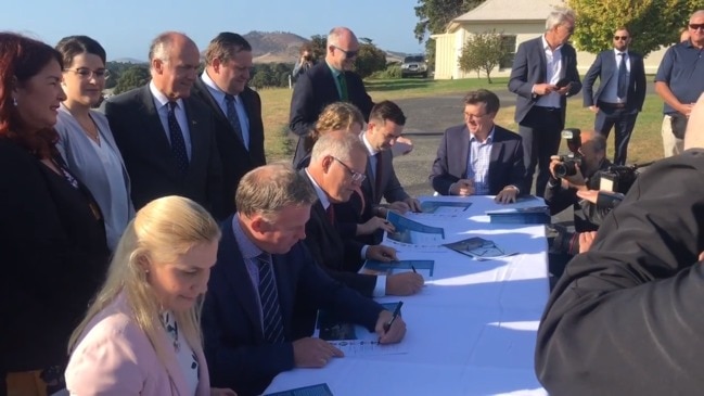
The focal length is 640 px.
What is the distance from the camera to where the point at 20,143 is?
6.81 ft

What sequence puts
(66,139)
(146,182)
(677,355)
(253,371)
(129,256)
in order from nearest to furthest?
(677,355) → (129,256) → (253,371) → (66,139) → (146,182)

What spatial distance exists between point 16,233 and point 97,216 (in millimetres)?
385

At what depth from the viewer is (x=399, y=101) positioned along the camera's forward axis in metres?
22.0

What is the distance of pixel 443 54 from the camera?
42.1 m

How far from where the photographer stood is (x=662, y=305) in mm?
706

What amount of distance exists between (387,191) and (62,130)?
2.28 metres

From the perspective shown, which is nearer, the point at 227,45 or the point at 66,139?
the point at 66,139

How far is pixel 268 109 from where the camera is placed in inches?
752

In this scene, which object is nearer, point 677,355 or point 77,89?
point 677,355

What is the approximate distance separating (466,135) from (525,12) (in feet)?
113

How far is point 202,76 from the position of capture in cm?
414

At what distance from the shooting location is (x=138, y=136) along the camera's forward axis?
331 cm

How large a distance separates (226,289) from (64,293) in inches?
20.3

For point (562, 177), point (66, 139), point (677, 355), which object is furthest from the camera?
point (562, 177)

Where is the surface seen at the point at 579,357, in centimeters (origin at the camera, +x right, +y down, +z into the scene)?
(27, 19, 77)

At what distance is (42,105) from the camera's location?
221cm

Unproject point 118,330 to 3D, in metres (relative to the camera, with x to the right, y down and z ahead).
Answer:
(-0.57, 0.32, 1.56)

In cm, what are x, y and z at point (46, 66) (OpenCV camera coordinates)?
(-106, -46, 222)

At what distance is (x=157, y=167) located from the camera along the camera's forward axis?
131 inches

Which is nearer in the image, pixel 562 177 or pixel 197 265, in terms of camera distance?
pixel 197 265

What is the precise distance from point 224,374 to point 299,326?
20.9 inches

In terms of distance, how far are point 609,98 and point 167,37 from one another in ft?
19.5
